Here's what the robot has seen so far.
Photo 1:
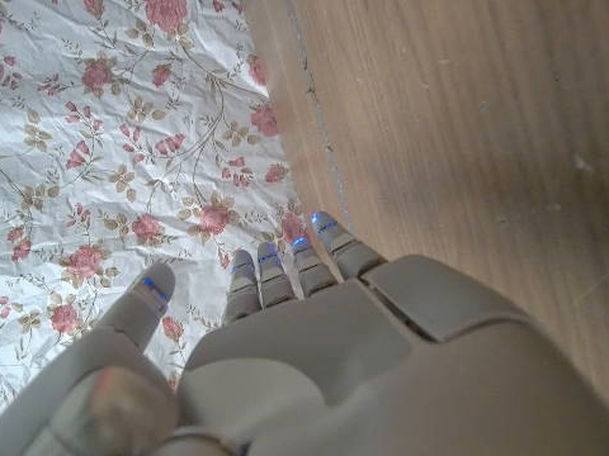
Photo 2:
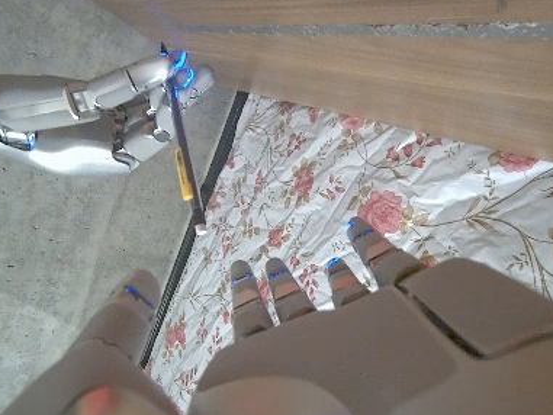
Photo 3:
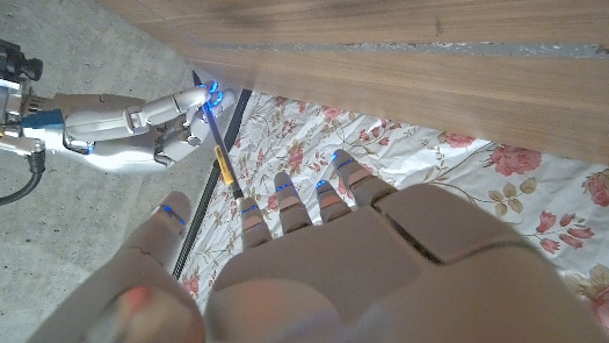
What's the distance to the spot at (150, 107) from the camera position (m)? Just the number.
0.250
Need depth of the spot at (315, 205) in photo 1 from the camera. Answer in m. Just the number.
0.446
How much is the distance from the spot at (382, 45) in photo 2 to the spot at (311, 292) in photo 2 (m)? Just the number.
0.413
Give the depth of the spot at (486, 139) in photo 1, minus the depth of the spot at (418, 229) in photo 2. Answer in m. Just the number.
-0.387
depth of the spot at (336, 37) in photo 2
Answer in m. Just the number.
0.373
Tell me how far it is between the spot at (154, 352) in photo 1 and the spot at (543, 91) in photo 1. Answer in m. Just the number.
0.565
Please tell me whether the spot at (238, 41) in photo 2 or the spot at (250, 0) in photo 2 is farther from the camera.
spot at (238, 41) in photo 2
